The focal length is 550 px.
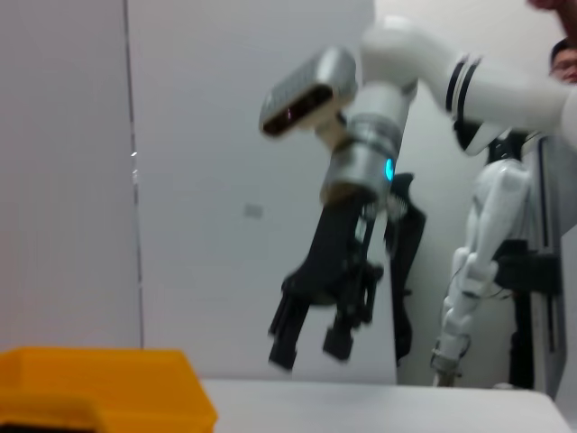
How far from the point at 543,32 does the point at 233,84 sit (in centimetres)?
191.5

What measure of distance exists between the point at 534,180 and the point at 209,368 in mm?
1358

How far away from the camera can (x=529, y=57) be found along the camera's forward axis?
2280 mm

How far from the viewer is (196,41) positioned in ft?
2.79

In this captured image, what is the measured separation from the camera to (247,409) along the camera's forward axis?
2.287 feet

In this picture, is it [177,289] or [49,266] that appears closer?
[49,266]

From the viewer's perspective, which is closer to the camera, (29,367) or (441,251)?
(29,367)

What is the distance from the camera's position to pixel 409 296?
2.34 m

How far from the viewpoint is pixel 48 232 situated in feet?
2.26

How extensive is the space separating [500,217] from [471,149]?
280 mm

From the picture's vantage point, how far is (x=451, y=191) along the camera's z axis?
2301 mm

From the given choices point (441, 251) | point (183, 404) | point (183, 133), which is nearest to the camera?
point (183, 404)

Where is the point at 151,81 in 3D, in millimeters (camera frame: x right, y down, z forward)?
(-206, -216, 868)

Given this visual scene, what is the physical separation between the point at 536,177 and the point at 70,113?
1507mm

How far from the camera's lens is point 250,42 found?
2.735 ft

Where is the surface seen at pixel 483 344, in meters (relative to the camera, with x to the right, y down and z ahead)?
(0.806, 0.504, 2.229)

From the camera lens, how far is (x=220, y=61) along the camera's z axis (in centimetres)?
84.4
